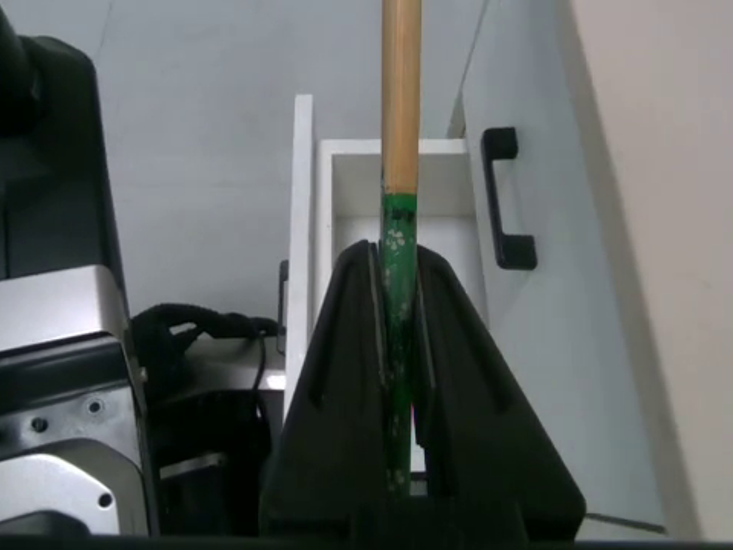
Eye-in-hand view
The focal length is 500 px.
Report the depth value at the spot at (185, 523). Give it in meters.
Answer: About 0.685 m
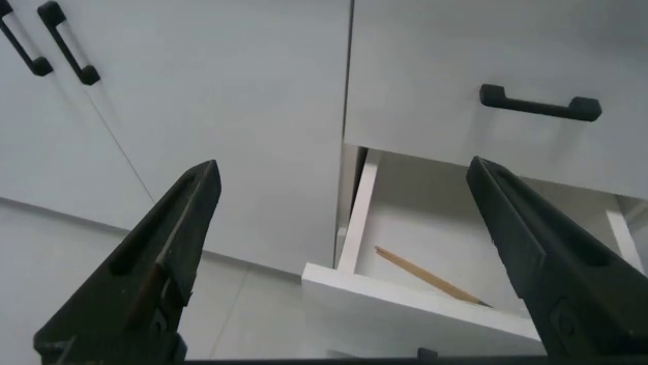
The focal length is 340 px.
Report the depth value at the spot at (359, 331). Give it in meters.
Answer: About 0.371 m
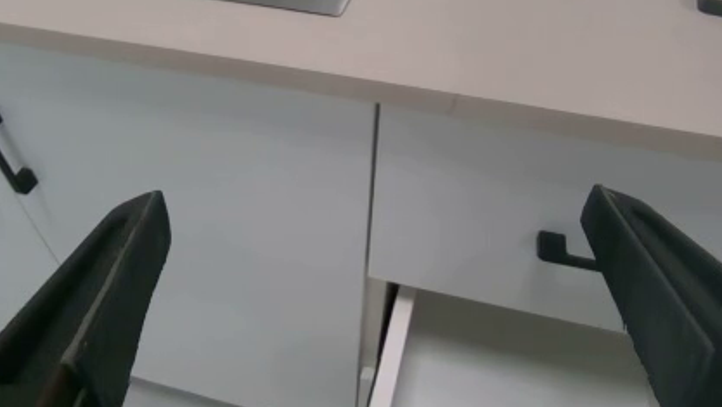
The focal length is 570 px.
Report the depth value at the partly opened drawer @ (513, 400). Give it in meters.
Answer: About 0.620 m
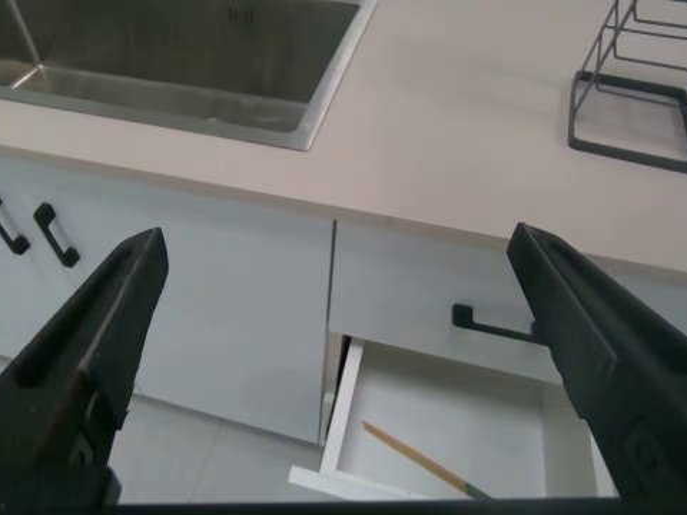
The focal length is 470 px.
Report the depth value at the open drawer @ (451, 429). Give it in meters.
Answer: About 0.687 m
